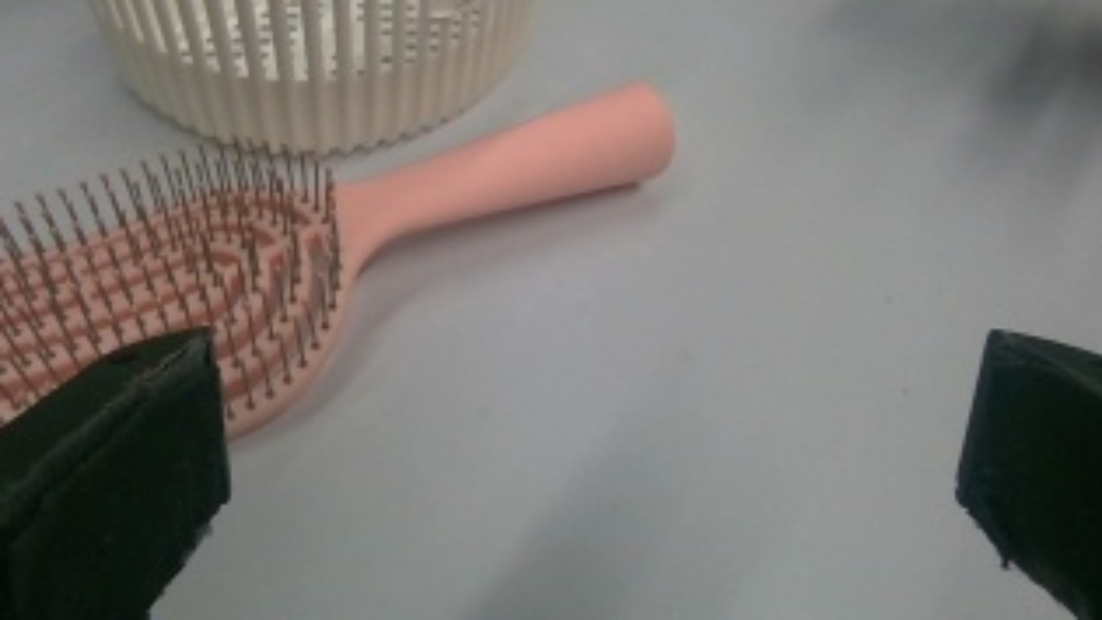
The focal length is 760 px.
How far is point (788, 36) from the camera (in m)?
0.33
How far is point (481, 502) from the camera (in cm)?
17.9
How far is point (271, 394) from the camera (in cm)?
17.7
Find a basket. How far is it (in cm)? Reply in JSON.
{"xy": [309, 5], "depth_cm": 18.9}
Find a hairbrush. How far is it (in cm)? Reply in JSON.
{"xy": [134, 306], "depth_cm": 18.3}
